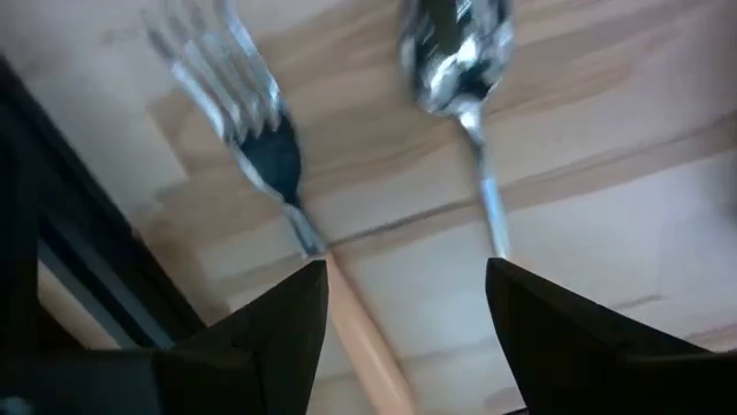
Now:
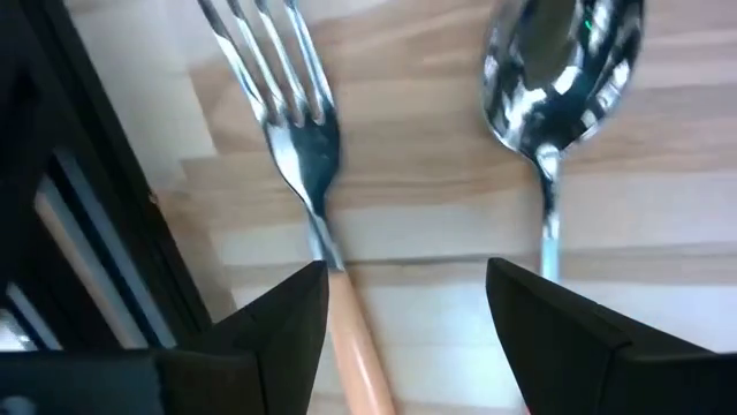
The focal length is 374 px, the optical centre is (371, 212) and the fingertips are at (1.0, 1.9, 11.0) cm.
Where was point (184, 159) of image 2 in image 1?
[158, 189]
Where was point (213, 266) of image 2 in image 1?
[204, 283]
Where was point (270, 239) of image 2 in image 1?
[252, 243]
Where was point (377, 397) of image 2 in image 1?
[387, 371]
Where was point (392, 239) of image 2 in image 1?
[363, 214]
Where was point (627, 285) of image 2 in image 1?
[557, 202]
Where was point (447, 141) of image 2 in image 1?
[386, 118]
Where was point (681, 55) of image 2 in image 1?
[547, 13]
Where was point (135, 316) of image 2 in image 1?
[135, 338]
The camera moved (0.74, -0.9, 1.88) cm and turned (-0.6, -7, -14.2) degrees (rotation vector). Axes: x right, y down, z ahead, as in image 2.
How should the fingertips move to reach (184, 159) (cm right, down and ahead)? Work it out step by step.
Match in image 1: (158, 189)
Lens distortion: small
Without the rotation = (158, 189) rotated by (0.6, 7, 14.2) degrees = (226, 143)
Parallax in x = 226 − 184 = 42 px
Pixels from centre = 226 − 371 = -145 px
Depth = (focal length × move right − pixels from centre × move ahead) / parallax = (374 × 0.74 − (-145) × 1.88) / 42 = (276.76 − (-272.6)) / 42 = 549.36 / 42 = 13.1 cm
Right of the camera = (x − centre x) × depth / focal length = (184 − 371) × 13.1 / 374 = -6.5 cm
Down from the camera = (y − centre y) × depth / focal length = (159 − 212) × 13.1 / 374 = -1.9 cm
From the fingertips = (right, down, depth) − fingertips = (-6.5, -1.9, 13.1) − (1.0, 1.9, 11.0) = (-7.5, -3.8, 2.1) cm
Is that point where the fingertips would close? no
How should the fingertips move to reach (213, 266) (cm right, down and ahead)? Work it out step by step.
Match in image 1: (204, 283)
Lens distortion: small
Without the rotation = (204, 283) rotated by (0.6, 7, 14.2) degrees = (245, 240)
Parallax in x = 245 − 213 = 32 px
Pixels from centre = 245 − 371 = -126 px
Depth = (focal length × move right − pixels from centre × move ahead) / parallax = (374 × 0.74 − (-126) × 1.88) / 32 = (276.76 − (-236.88)) / 32 = 513.64 / 32 = 16.1 cm
Right of the camera = (x − centre x) × depth / focal length = (213 − 371) × 16.1 / 374 = -6.8 cm
Down from the camera = (y − centre y) × depth / focal length = (266 − 212) × 16.1 / 374 = 2.3 cm
From the fingertips = (right, down, depth) − fingertips = (-6.8, 2.3, 16.1) − (1.0, 1.9, 11.0) = (-7.8, 0.4, 5.1) cm
Is that point where the fingertips would close? no
